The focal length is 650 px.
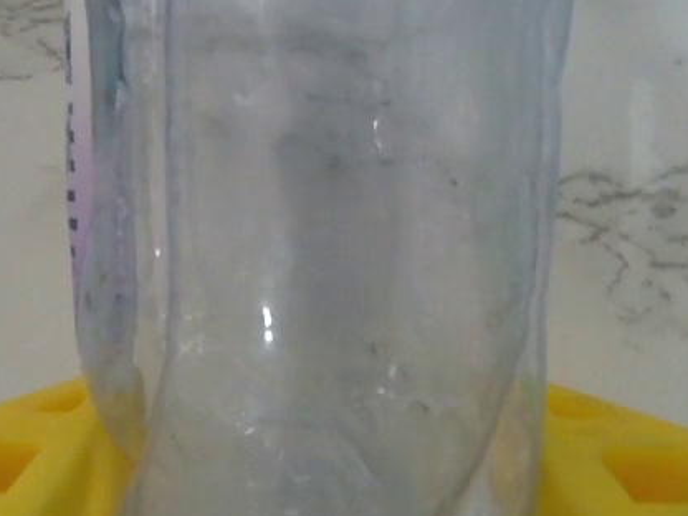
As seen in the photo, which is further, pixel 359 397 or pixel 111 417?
pixel 359 397

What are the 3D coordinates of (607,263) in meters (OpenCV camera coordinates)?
(0.043, 0.001, 0.107)

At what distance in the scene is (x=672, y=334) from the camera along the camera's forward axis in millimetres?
108

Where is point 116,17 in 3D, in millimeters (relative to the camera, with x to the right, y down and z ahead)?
(-41, -43, 111)

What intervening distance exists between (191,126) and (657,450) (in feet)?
0.276

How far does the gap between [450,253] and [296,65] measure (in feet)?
0.135

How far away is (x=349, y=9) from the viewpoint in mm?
107

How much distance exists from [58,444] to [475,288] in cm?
6.5

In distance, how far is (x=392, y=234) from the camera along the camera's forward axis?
10.8 centimetres

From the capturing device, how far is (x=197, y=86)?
0.111 m

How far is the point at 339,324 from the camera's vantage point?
10.5 centimetres

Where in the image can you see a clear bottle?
[328, 225]

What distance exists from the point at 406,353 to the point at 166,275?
1.63 inches

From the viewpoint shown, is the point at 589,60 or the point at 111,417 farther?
the point at 589,60

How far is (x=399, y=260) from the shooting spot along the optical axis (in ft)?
0.346

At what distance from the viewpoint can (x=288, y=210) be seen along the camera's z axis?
0.356 ft

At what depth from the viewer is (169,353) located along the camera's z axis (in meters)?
0.106
